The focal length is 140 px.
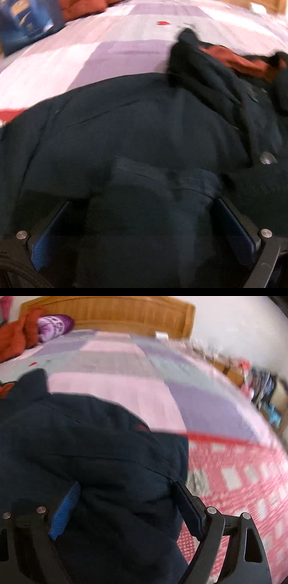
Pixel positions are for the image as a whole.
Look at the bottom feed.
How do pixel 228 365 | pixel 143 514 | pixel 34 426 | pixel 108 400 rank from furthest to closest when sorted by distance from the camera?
pixel 228 365 → pixel 108 400 → pixel 34 426 → pixel 143 514

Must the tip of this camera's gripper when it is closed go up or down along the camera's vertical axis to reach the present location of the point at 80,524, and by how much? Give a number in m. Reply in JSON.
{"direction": "down", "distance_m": 0.025}

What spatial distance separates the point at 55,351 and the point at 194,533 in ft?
2.625

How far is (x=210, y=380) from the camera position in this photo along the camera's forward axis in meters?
0.532

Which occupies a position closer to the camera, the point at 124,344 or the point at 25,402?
the point at 25,402

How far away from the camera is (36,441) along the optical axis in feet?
0.375

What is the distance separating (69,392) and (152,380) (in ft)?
0.728

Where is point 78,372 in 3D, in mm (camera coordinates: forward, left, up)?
(318, 178, 192)

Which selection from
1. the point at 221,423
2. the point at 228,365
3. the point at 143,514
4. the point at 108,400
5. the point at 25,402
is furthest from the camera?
the point at 228,365

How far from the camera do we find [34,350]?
1.638 ft

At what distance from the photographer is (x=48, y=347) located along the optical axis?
1.767 ft

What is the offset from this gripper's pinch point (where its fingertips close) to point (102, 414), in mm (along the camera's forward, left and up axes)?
(49, 42, 76)

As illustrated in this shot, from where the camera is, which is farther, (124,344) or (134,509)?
(124,344)

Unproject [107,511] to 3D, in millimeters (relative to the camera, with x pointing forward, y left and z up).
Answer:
(90, 27, -54)

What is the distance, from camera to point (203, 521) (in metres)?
0.063

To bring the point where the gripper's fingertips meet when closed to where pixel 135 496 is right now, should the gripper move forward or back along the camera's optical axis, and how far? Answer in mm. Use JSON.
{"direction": "back", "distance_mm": 30}

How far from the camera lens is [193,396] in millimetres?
356

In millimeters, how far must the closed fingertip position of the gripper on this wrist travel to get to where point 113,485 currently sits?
28

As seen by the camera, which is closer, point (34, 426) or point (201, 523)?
point (201, 523)

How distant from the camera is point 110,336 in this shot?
2.759ft

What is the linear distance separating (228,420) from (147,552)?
0.376 m

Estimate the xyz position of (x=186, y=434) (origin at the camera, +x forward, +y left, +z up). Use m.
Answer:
(0.239, -0.077, 0.009)

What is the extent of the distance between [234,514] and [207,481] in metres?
0.077

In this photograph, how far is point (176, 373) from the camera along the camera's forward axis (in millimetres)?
452

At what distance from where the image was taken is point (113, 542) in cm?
7.6

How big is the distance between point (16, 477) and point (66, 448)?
0.066 m

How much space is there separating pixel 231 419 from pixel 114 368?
0.383m
